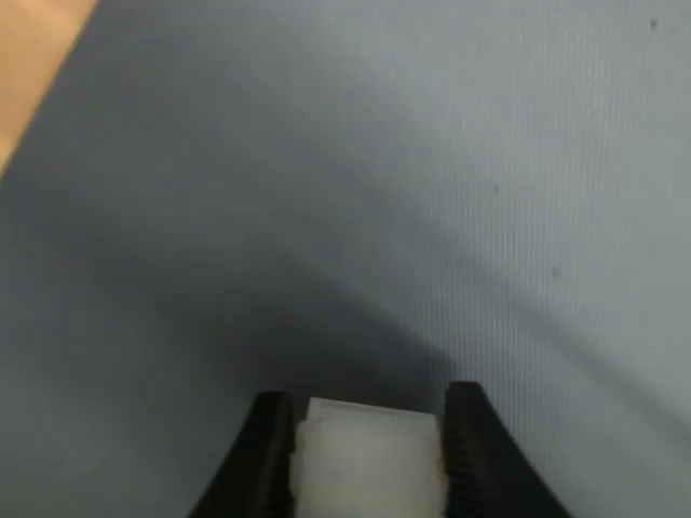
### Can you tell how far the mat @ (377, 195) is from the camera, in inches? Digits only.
5.0

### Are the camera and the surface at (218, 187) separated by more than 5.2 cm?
yep

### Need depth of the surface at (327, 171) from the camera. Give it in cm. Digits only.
12.6

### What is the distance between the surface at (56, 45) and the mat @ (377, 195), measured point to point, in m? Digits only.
0.066

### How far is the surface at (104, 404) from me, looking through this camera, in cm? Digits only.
14.7

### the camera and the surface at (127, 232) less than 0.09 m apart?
nope

